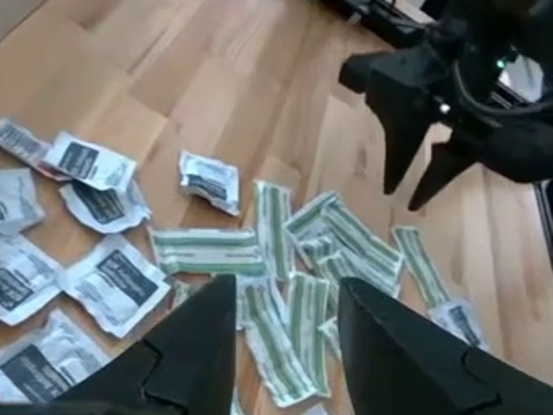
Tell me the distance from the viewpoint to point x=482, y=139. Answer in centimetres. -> Maybe 39 centimetres.
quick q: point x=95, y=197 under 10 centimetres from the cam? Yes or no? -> no
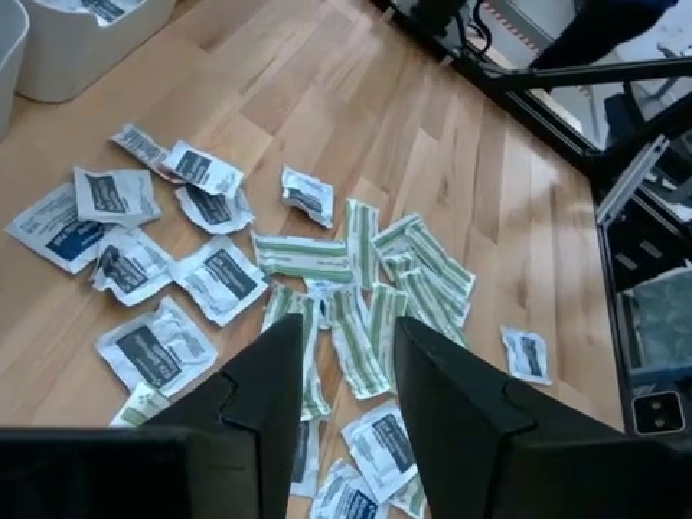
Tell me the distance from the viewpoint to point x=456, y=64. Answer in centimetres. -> Maybe 70 centimetres.
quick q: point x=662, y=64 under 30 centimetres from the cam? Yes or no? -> no
